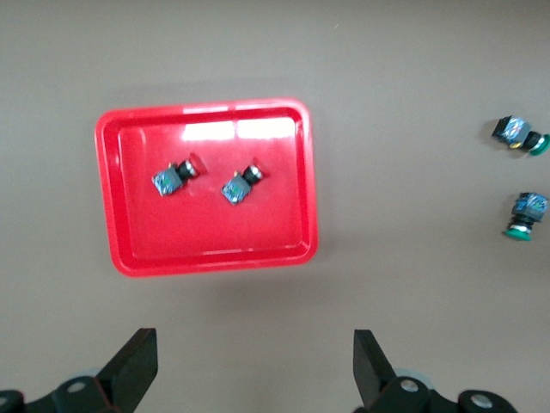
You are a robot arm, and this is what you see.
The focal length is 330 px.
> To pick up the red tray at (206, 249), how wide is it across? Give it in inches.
13.1 inches
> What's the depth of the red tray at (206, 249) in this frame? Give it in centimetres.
56.1 centimetres
